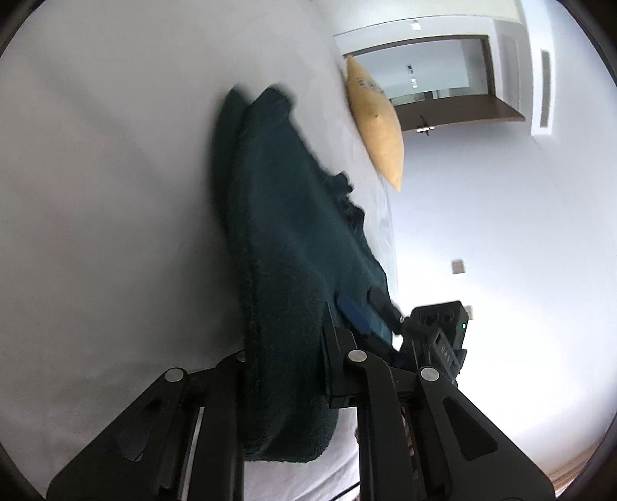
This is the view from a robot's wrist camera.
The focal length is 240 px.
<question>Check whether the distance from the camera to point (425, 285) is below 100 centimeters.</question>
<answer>no</answer>
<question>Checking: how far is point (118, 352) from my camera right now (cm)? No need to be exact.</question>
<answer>approximately 8 centimeters</answer>
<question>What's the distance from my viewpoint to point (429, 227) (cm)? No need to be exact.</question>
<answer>approximately 177 centimeters</answer>
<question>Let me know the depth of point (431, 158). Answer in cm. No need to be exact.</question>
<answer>approximately 197 centimeters</answer>
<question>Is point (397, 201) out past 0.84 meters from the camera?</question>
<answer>yes</answer>
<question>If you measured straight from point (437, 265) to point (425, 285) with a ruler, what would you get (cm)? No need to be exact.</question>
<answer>approximately 18 centimeters</answer>
